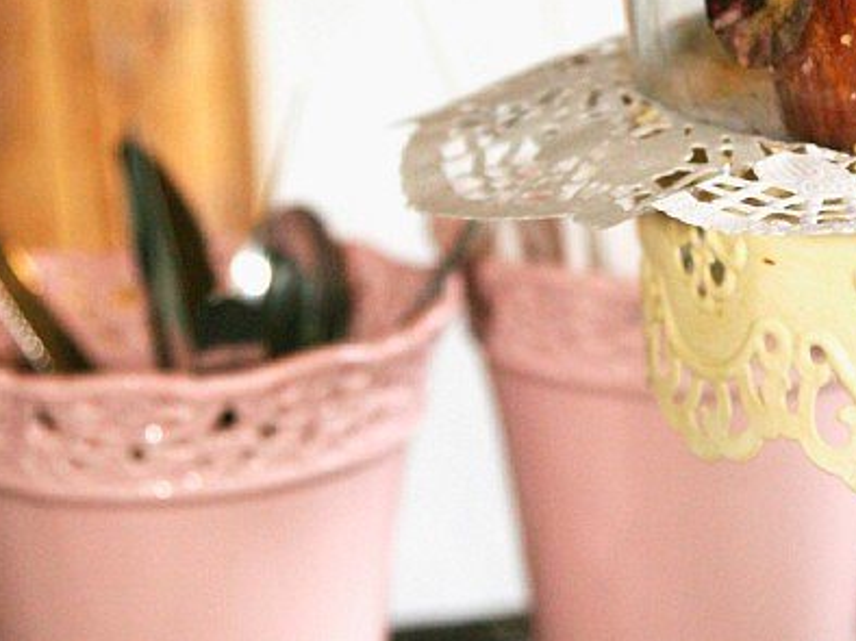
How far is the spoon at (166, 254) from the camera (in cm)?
93.1
